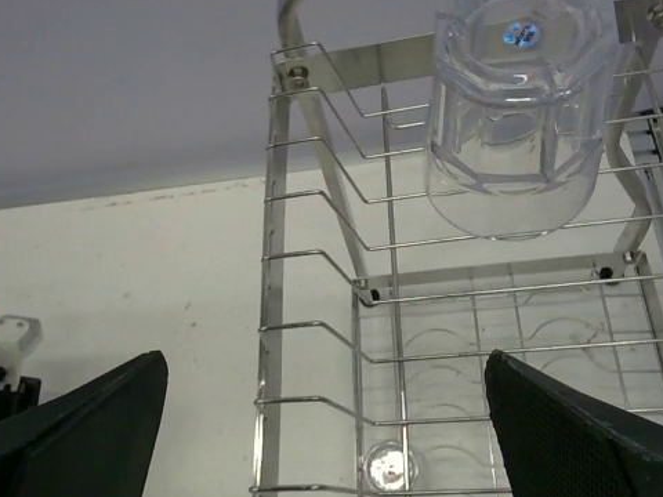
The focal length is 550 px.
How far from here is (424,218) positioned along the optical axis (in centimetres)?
66.3

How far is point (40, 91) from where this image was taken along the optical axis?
2.146ft

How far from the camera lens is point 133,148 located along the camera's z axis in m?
0.743

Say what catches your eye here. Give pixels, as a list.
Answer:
- silver wire dish rack (315, 316)
- clear glass tumbler (515, 100)

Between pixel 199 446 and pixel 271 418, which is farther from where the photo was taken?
pixel 199 446

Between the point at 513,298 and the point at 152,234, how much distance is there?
468 millimetres

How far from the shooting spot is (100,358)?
2.164ft

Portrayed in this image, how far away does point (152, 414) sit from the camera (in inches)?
5.32

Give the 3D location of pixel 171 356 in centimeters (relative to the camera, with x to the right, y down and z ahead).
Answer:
(-19.1, 13.0, 64.2)

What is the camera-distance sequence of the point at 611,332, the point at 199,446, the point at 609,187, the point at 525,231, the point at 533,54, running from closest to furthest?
the point at 533,54 < the point at 525,231 < the point at 611,332 < the point at 199,446 < the point at 609,187

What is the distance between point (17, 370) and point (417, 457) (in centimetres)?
40.1

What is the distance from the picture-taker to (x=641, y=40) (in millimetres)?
295

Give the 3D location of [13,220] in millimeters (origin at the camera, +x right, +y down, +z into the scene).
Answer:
(-471, -42, 795)

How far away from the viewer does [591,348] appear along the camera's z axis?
1.684ft

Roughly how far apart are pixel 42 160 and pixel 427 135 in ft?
2.275

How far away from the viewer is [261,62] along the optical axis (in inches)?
24.22

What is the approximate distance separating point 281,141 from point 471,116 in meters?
0.117

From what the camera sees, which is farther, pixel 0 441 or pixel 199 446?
pixel 199 446
